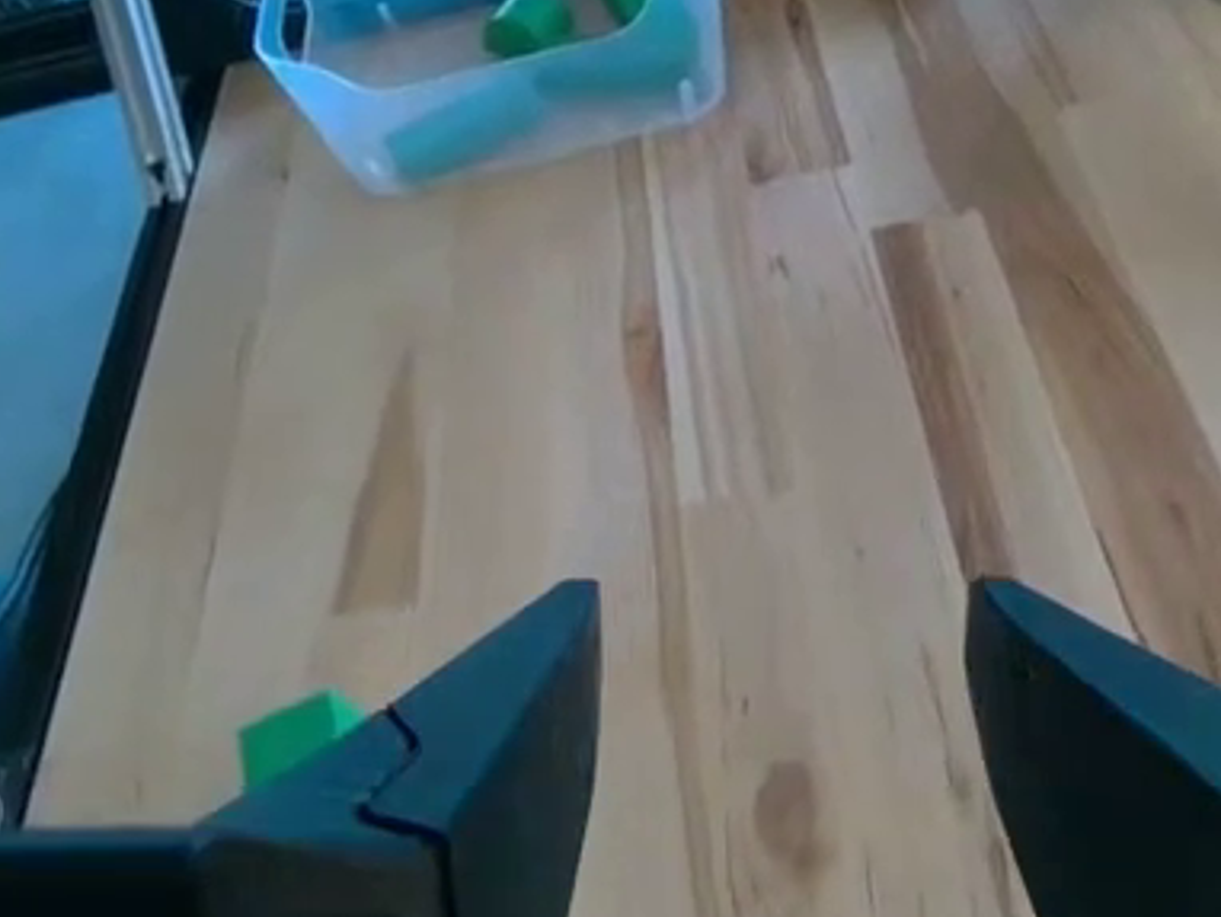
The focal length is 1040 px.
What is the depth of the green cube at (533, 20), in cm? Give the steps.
Actual size ~ 4.1 cm
Edge pixels: (490, 20), (573, 20)
Apparent size = 573 - 490 = 83 px
Depth = focal length * actual size / apparent size = 1040 * 4.1 / 83 = 51.4 cm
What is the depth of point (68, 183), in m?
0.546
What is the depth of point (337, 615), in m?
0.360
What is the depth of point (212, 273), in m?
0.473
